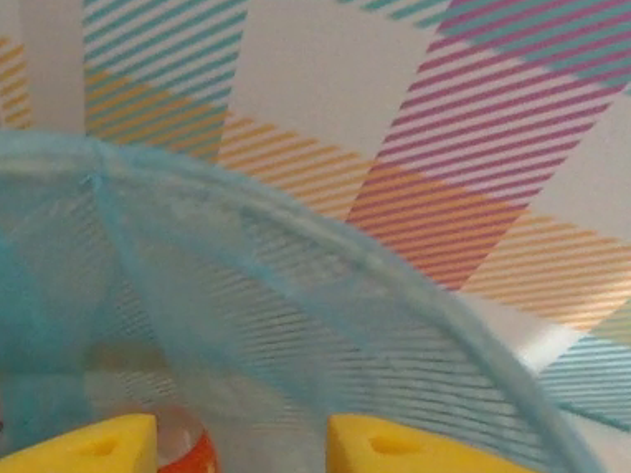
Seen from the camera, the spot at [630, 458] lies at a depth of 498 mm.
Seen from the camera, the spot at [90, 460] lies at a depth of 74 mm.
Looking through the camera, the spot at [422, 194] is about 382 mm away.
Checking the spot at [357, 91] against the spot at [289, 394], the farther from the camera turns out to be the spot at [357, 91].
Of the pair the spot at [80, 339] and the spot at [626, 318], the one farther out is the spot at [626, 318].
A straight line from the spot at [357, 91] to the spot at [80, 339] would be 195 mm long.
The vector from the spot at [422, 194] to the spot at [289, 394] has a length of 201 mm.
